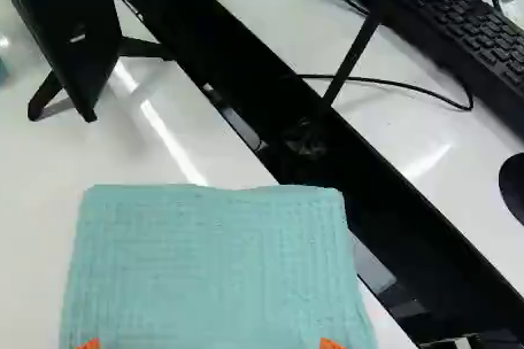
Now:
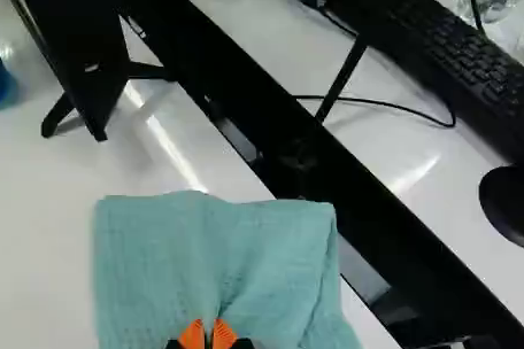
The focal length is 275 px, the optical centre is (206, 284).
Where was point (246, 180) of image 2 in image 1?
[248, 166]
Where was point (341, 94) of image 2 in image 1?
[352, 74]
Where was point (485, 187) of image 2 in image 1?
[505, 175]
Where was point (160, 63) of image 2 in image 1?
[155, 40]
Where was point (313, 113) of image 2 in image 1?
[321, 93]
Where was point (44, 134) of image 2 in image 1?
[30, 117]
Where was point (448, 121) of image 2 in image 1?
[466, 103]
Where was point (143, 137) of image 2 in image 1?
[137, 121]
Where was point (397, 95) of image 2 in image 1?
[411, 76]
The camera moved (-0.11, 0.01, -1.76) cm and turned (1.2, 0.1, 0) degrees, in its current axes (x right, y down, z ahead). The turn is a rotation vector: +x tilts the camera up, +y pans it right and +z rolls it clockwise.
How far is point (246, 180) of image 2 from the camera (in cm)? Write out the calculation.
Same point in image 1: (248, 166)
Lens distortion: small
Without the rotation = (248, 166) rotated by (-1.2, -0.1, 0) degrees = (247, 173)
Disparity in y = 173 − 180 = -7 px, too small to triangulate
Estimated depth ≈ 26.4 cm
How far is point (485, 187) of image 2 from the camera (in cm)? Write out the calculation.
Same point in image 1: (505, 175)
Lens distortion: too large to triangulate
Estimated depth ≈ 25.5 cm
